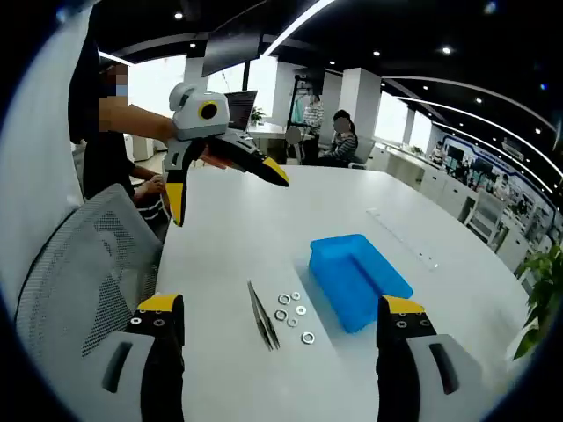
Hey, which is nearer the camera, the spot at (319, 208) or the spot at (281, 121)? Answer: Going with the spot at (319, 208).
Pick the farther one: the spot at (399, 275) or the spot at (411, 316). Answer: The spot at (399, 275) is further away.
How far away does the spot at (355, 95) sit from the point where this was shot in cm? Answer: It's 334.6 centimeters away.
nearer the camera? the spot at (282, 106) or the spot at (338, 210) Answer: That would be the spot at (338, 210).
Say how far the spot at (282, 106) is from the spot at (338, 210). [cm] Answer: ~434.1 centimeters
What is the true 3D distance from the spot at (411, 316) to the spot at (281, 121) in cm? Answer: 473.7 centimeters
